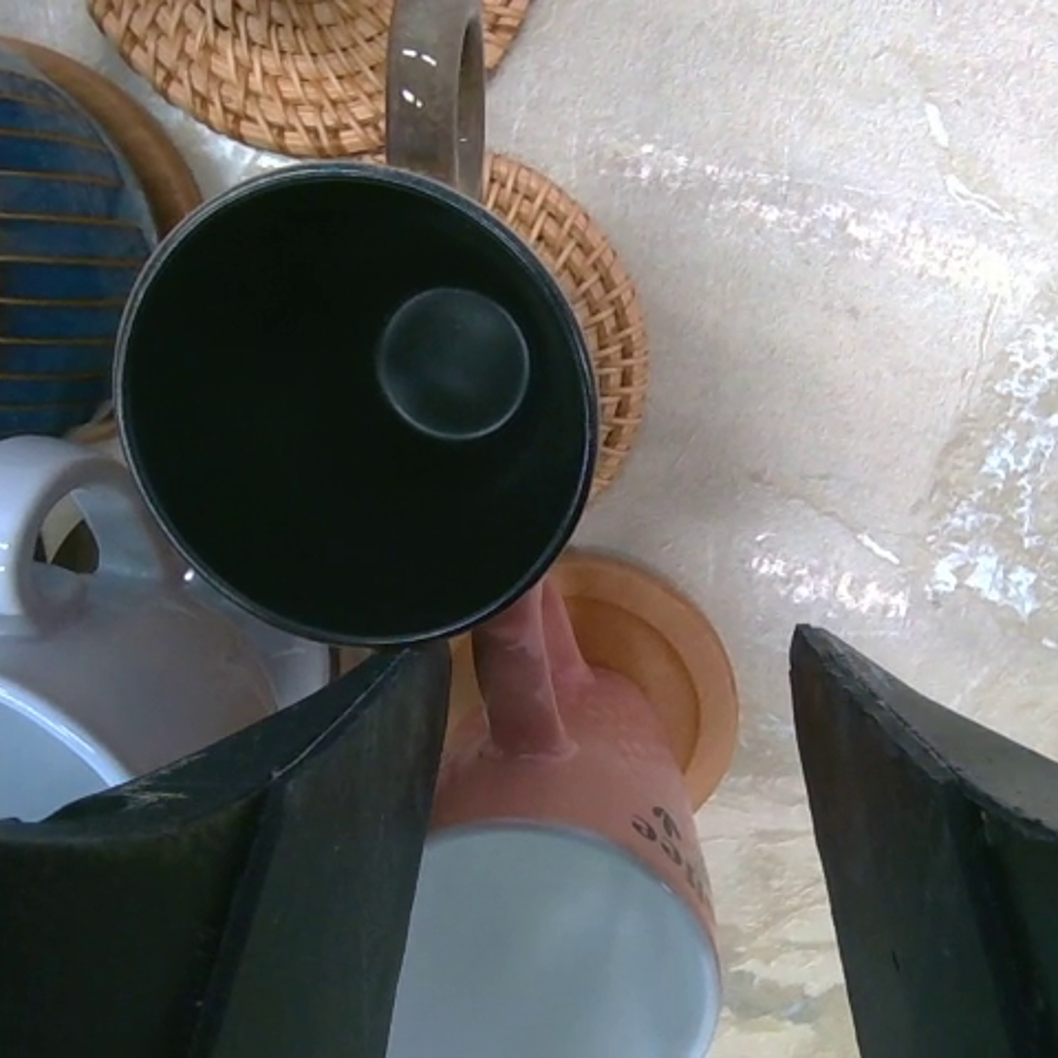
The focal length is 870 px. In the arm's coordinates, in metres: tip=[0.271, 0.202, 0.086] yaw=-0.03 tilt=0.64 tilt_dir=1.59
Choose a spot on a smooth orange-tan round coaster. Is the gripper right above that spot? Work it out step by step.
Smooth orange-tan round coaster: pixel (640, 629)
Where the gripper would land: (633, 545)
Gap right in the image ≈ 0.003 m
Gap up in the image ≈ -0.021 m
Image right, in the arm's axes = (cos(yaw), sin(yaw)) = (cos(-0.03), sin(-0.03)) = (1.000, -0.030)
Image up, in the arm's axes = (-sin(yaw), cos(yaw)) = (0.030, 1.000)
Move = gap right · image right + gap up · image up = 0.003 · (1.000, -0.030) + (-0.021) · (0.030, 1.000) = (0.002, -0.021) m
Goal = tip + move = (0.271, 0.202) + (0.002, -0.021) = (0.273, 0.181) m
Distance to move = √(0.002² + (-0.021)²) = 0.021 m
Lined up (within 0.02 m)? 0.021 ≥ 0.02, so no
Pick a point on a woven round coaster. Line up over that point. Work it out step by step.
Woven round coaster: pixel (283, 76)
Where the gripper would land: (633, 545)
Gap right in the image ≈ -0.075 m
Gap up in the image ≈ 0.108 m
Image right, in the arm's axes = (cos(yaw), sin(yaw)) = (cos(-0.03), sin(-0.03)) = (1.000, -0.030)
Image up, in the arm's axes = (-sin(yaw), cos(yaw)) = (0.030, 1.000)
Move = gap right · image right + gap up · image up = -0.075 · (1.000, -0.030) + 0.108 · (0.030, 1.000) = (-0.072, 0.110) m
Goal = tip + move = (0.271, 0.202) + (-0.072, 0.110) = (0.199, 0.312) m
Distance to move = √((-0.072)² + 0.110²) = 0.131 m
Lined up to begin with (within 0.02 m)? 0.131 ≥ 0.02, so no
